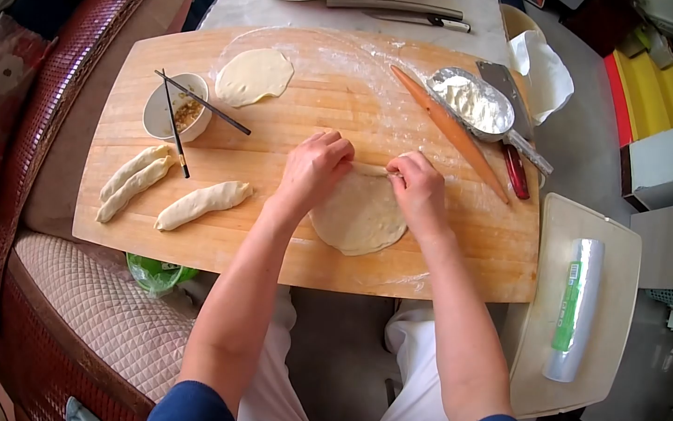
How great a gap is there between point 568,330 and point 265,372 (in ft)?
1.867

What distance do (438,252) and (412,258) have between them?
8.2cm

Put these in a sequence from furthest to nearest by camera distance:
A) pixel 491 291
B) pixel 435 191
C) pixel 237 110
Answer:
pixel 237 110
pixel 491 291
pixel 435 191

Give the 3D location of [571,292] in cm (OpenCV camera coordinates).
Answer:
(48.0, 16.3, 41.9)

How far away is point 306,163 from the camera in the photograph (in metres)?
0.374

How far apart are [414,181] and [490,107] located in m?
0.269

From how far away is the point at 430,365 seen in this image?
0.377 m

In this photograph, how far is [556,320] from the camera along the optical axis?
0.450 meters

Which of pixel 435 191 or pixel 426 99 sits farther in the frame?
pixel 426 99

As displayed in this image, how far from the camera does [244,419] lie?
31.0 cm

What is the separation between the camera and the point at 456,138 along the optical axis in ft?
1.460

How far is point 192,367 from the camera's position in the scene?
25.0cm

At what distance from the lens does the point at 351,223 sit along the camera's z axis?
43.0 centimetres

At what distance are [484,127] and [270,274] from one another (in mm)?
443

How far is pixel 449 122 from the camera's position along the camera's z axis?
44.0 centimetres

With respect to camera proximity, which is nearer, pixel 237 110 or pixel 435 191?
pixel 435 191

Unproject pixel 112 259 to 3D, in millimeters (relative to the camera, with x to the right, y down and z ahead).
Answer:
(-711, 151, 696)

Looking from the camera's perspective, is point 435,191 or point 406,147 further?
point 406,147

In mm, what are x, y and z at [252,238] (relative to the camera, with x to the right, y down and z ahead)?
(-107, 35, 355)

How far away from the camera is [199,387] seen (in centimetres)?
21.7

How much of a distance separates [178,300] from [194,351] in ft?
1.712

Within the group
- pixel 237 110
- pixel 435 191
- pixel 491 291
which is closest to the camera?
pixel 435 191

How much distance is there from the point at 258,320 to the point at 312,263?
13.1 centimetres
